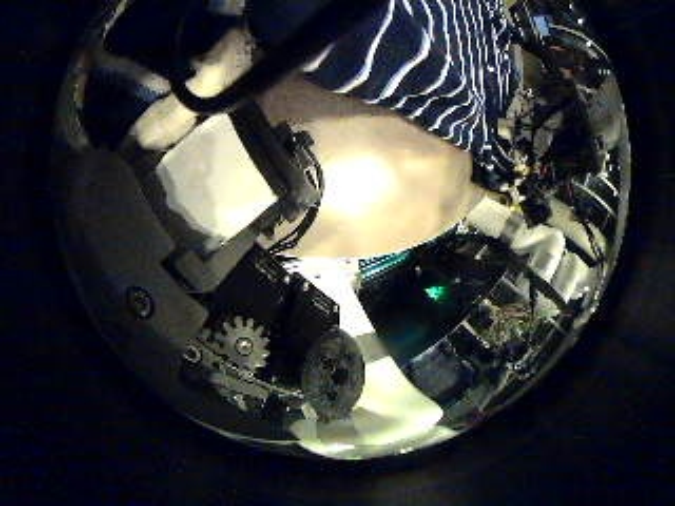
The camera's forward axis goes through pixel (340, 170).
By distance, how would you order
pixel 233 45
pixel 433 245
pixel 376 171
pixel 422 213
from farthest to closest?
pixel 433 245, pixel 422 213, pixel 376 171, pixel 233 45

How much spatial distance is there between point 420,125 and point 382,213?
9.7 cm

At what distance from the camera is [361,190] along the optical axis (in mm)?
141

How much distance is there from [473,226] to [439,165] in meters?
0.357

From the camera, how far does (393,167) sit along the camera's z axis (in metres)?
0.145

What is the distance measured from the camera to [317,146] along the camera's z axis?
11.4cm

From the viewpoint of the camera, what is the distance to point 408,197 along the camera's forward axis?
0.167 metres

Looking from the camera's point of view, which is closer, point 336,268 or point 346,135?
point 346,135

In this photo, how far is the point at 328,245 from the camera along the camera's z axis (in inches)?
5.92

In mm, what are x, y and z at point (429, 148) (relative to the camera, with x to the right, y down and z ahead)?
(95, -23, 155)

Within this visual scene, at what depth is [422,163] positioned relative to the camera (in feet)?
0.520

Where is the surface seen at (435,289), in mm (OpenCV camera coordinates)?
(238, 297, 297)

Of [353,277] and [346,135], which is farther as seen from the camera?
[353,277]

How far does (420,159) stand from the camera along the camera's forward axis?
0.155 metres

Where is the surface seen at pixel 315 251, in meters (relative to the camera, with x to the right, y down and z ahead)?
(-0.024, 0.081, 0.147)

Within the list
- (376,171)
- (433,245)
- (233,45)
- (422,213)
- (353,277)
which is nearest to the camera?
(233,45)

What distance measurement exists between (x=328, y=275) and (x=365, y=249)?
10.7 cm

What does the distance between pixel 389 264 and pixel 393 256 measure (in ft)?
0.086

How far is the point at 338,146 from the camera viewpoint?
0.120 m

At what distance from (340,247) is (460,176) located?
0.195m

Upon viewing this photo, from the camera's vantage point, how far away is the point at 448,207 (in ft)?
0.692

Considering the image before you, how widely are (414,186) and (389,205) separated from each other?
0.036 metres
